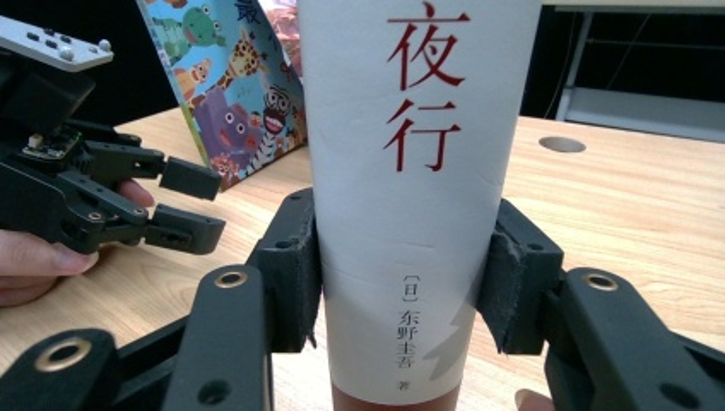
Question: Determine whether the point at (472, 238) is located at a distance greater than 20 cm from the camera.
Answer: No.

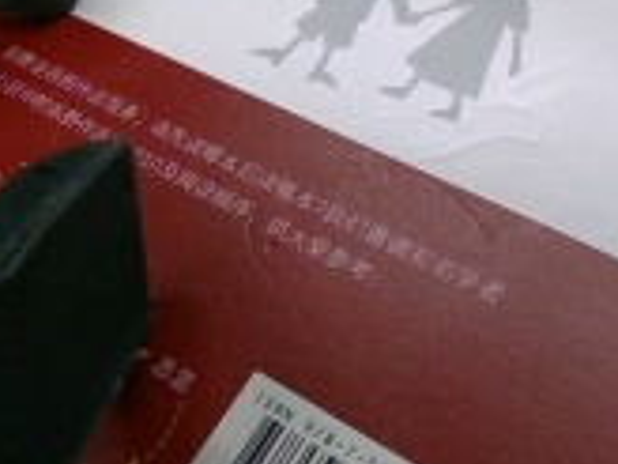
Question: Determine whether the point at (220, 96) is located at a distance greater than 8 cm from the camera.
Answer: Yes.

